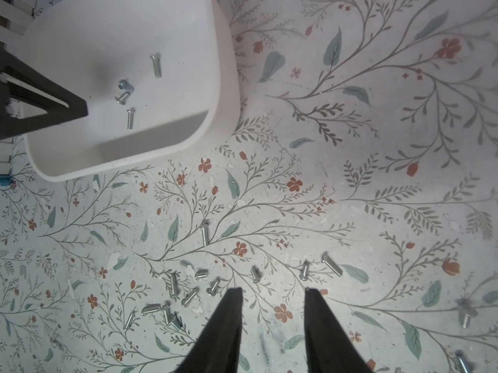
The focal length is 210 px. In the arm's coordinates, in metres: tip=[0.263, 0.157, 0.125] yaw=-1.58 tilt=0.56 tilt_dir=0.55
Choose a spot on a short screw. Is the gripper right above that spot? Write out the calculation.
Short screw: at (306, 264)
Going straight down, the gripper lands at: (310, 238)
Gap right in the picture ≈ -0.004 m
Gap up in the picture ≈ -0.024 m
Picture right, in the arm's axes = (cos(yaw), sin(yaw)) = (cos(-1.58), sin(-1.58)) = (-0.009, -1.000)
Picture up, in the arm's axes = (-sin(yaw), cos(yaw)) = (1.000, -0.009)
Move = gap right × picture right + gap up × picture up = -0.004 × (-0.009, -1.000) + (-0.024) × (1.000, -0.009) = (-0.024, 0.004) m
New position = tip + move = (0.263, 0.157) + (-0.024, 0.004) = (0.239, 0.161) m
Distance to move = √((-0.024)² + 0.004²) = 0.024 m
Lined up (within 0.02 m)? 0.024 ≥ 0.02, so no
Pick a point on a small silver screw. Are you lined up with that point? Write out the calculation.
Small silver screw: at (155, 57)
Going straight down, the gripper lands at: (310, 238)
Gap right in the picture ≈ -0.179 m
Gap up in the picture ≈ 0.187 m
Picture right, in the arm's axes = (cos(yaw), sin(yaw)) = (cos(-1.58), sin(-1.58)) = (-0.009, -1.000)
Picture up, in the arm's axes = (-sin(yaw), cos(yaw)) = (1.000, -0.009)
Move = gap right × picture right + gap up × picture up = -0.179 × (-0.009, -1.000) + 0.187 × (1.000, -0.009) = (0.189, 0.177) m
New position = tip + move = (0.263, 0.157) + (0.189, 0.177) = (0.452, 0.334) m
Distance to move = √(0.189² + 0.177²) = 0.259 m
Lined up (within 0.02 m)? 0.259 ≥ 0.02, so no
